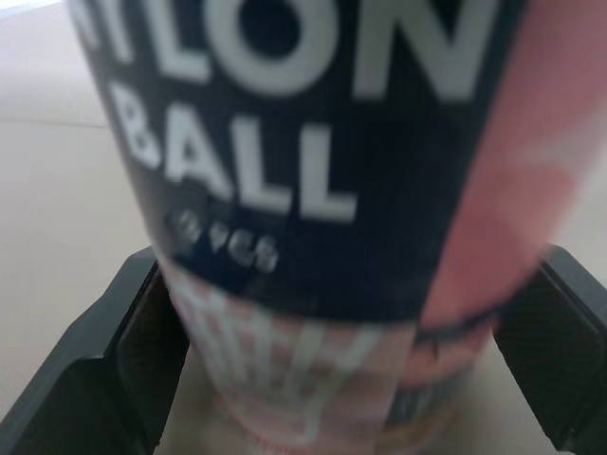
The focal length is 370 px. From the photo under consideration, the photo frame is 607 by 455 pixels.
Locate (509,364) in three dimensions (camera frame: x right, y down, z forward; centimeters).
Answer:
(4.1, 2.7, 7.3)

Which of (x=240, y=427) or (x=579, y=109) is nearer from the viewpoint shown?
(x=579, y=109)

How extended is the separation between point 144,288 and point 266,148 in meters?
0.04

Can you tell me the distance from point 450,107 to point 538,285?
0.04 m

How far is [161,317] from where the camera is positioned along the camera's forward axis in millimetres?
68

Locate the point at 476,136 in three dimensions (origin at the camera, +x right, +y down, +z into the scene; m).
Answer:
(0.019, -0.010, 0.042)

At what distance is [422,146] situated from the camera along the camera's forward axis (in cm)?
4.0

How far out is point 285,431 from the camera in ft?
0.21

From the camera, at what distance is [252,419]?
0.223ft

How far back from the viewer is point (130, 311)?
6.1 centimetres

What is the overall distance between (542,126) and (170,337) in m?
0.07

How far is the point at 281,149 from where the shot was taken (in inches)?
1.61

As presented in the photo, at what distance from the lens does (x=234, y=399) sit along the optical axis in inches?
2.62

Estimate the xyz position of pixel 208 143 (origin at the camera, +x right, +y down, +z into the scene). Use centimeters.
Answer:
(-1.1, -1.0, 4.4)

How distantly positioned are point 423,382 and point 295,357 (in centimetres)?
2.2

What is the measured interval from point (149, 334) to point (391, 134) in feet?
0.17

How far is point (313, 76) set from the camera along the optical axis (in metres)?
0.04

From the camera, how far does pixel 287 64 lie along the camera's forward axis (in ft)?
0.12

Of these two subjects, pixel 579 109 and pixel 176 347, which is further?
pixel 176 347

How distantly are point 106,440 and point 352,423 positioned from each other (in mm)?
39

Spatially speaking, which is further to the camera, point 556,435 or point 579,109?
point 556,435
